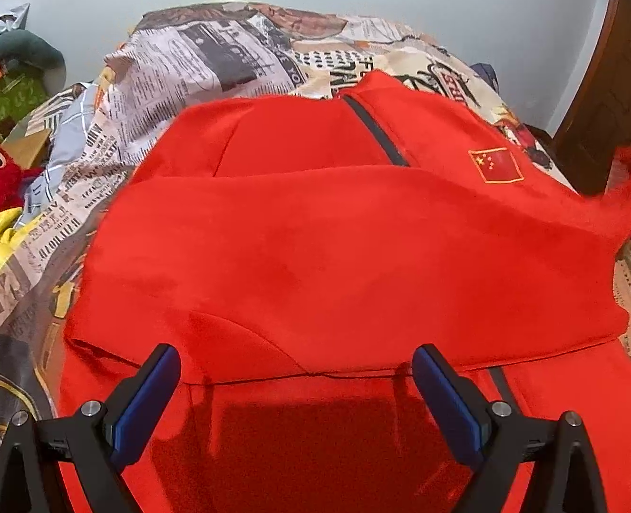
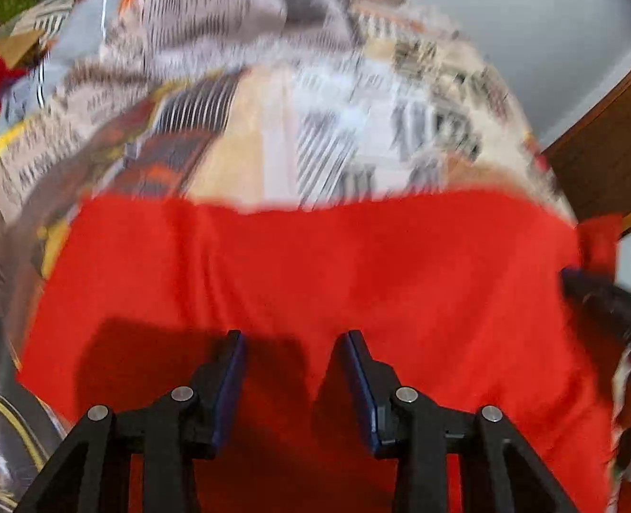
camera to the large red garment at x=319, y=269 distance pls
137 millimetres.
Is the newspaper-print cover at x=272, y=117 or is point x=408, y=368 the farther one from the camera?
The newspaper-print cover at x=272, y=117.
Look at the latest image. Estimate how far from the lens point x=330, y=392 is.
113 millimetres.
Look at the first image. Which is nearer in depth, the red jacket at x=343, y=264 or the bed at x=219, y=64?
The red jacket.
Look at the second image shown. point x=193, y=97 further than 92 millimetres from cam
Yes.
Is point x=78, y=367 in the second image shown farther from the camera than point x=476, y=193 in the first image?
No.
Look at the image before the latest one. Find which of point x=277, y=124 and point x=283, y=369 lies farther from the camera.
Point x=277, y=124.
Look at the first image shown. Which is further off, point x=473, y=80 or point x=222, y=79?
Point x=473, y=80.
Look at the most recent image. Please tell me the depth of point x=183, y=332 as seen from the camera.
110 millimetres.
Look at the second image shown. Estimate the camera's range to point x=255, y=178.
193 millimetres.
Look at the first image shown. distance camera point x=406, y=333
150 millimetres.
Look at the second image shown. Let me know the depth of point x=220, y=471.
90 millimetres.
